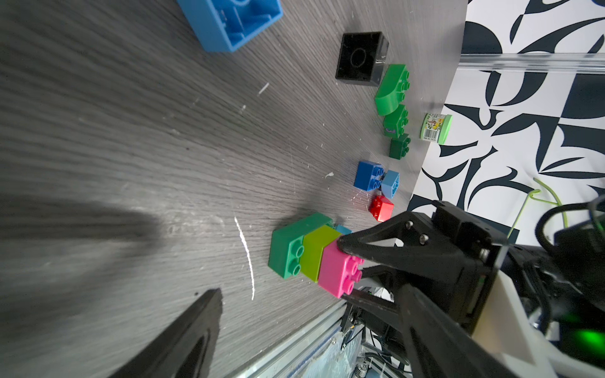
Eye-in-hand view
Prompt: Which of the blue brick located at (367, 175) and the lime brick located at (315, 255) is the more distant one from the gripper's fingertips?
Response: blue brick

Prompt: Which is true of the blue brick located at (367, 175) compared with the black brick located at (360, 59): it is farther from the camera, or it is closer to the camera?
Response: farther

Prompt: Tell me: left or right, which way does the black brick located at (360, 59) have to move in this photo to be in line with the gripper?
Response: left

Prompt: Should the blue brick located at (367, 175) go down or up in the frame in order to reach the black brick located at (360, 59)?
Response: up

